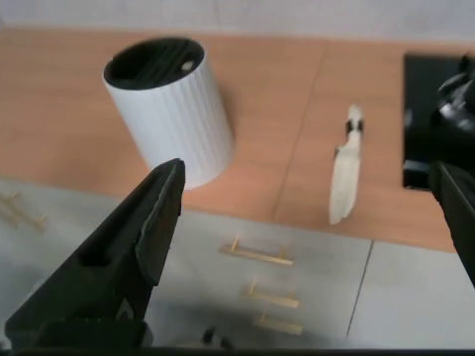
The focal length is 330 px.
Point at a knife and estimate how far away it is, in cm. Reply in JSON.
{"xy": [346, 168], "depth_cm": 55.8}
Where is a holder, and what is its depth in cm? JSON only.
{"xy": [171, 109], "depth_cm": 43.6}
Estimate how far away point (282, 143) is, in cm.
62.4
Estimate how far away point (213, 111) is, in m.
0.501
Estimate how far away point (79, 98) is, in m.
0.761
